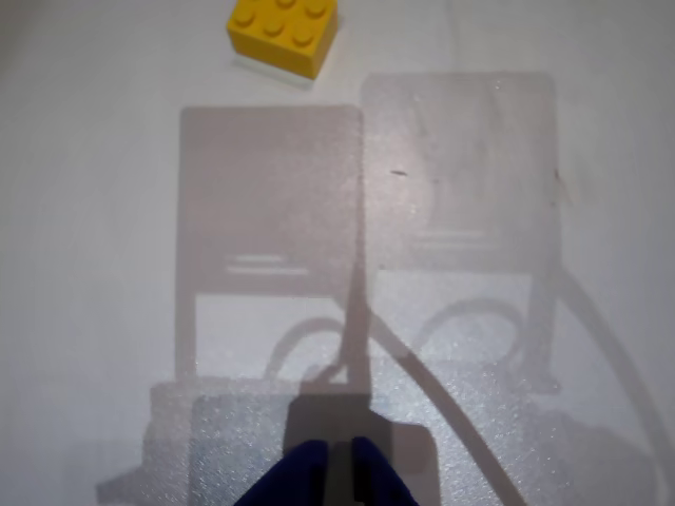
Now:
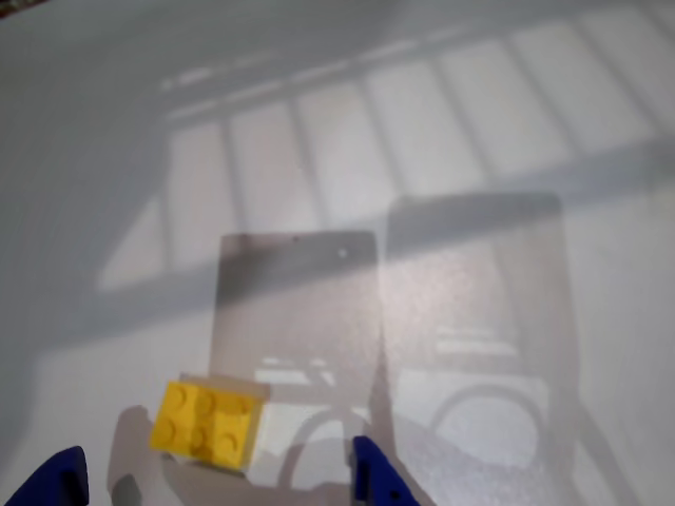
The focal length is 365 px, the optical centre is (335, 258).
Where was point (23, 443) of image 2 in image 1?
out of view
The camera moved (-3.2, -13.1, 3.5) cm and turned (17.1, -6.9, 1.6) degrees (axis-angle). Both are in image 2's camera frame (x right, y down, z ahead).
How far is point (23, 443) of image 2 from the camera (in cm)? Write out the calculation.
Match in image 1: out of view, so can't triangulate
Depth: about 12.4 cm
